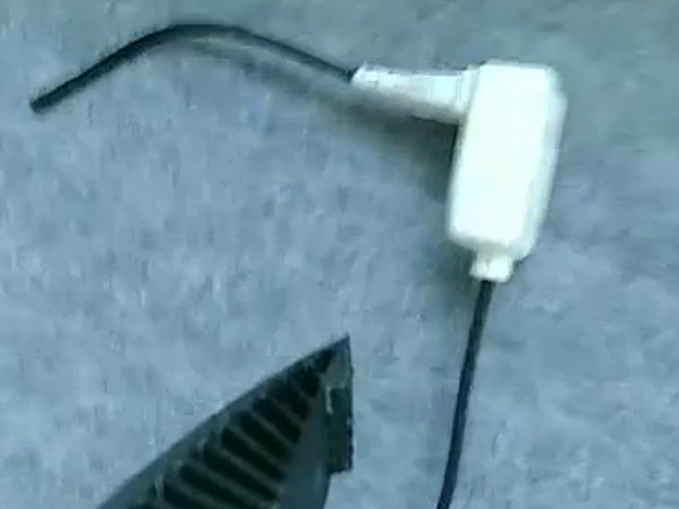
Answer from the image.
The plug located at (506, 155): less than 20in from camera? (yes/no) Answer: yes
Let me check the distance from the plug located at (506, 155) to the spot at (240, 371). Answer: 4.0in
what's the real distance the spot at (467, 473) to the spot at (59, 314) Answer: 5.5in
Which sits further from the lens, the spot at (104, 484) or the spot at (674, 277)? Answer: the spot at (104, 484)
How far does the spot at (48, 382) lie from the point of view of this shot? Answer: 10.7in
